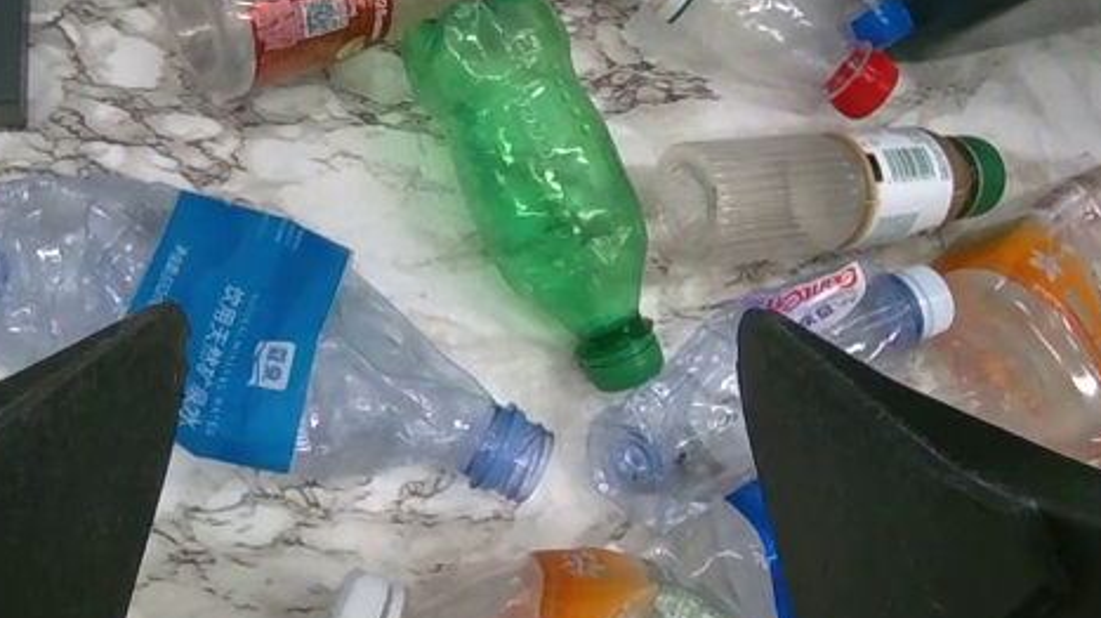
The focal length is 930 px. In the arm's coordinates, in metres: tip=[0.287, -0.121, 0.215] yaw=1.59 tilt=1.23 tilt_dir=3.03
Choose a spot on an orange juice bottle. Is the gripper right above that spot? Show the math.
Orange juice bottle: at (1099, 305)
Going straight down, the gripper lands at: (306, 424)
Offset right in the picture ≈ 0.330 m
Offset up in the picture ≈ 0.059 m
Picture right, in the arm's axes = (cos(yaw), sin(yaw)) = (cos(1.59), sin(1.59)) = (-0.019, 1.000)
Picture up, in the arm's axes = (-sin(yaw), cos(yaw)) = (-1.000, -0.019)
Move = offset right · picture right + offset up · picture up = 0.330 · (-0.019, 1.000) + 0.059 · (-1.000, -0.019) = (-0.065, 0.329) m
Target = tip + move = (0.287, -0.121) + (-0.065, 0.329) = (0.222, 0.208) m
Length of the move = √((-0.065)² + 0.329²) = 0.335 m
Lined up (within 0.02 m)? 0.335 ≥ 0.02, so no
